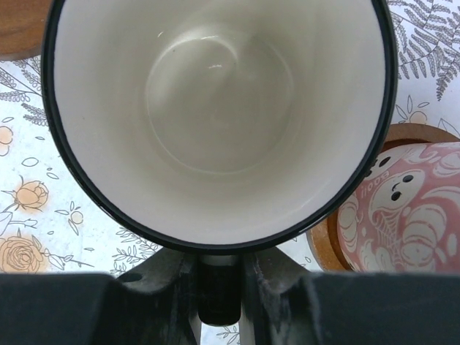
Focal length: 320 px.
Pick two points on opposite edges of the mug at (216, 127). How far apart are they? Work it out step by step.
Physical size ≈ 8.5 cm
Edges: (50, 127), (387, 127)
Size in pixels = 387 − 50 = 337 px
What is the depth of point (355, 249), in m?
0.154
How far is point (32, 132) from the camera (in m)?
0.184
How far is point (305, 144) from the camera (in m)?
0.106
